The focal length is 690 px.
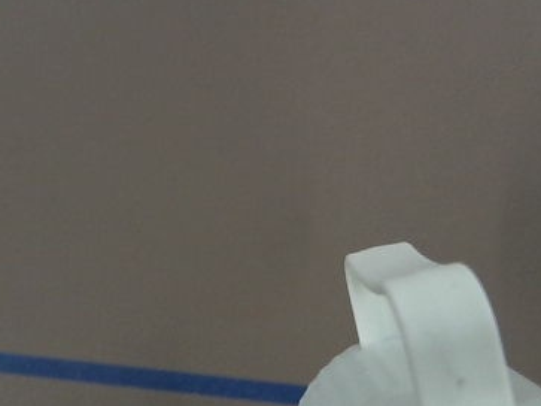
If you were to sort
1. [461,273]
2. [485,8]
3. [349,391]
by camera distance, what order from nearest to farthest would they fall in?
1. [461,273]
2. [349,391]
3. [485,8]

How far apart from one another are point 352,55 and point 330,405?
7.08 inches

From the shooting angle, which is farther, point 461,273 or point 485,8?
point 485,8

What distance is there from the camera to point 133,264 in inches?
12.43

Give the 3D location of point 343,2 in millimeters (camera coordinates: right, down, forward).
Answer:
(32, -89, 309)

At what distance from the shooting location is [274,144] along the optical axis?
12.27 inches

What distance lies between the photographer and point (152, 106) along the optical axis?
0.313 meters

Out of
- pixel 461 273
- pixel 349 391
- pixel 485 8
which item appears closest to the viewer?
pixel 461 273

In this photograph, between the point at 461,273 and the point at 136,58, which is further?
the point at 136,58

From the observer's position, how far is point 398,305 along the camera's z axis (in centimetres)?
14.5

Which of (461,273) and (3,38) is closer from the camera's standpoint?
(461,273)

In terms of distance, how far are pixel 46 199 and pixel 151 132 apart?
0.188 ft

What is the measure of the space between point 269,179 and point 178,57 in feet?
0.226

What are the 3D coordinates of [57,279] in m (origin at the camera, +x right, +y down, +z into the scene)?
(-0.098, 0.035, 0.317)

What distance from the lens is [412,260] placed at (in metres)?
0.178

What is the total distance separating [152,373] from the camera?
0.317 meters

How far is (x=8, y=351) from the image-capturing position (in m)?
0.319

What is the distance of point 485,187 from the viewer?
1.012 ft

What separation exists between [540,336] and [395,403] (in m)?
0.182

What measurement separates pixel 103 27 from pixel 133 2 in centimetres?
1.8

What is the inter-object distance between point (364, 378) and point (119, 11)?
21.3 cm

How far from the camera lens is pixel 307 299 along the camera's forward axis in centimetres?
31.3

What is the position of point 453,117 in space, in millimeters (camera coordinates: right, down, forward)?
(81, -38, 308)
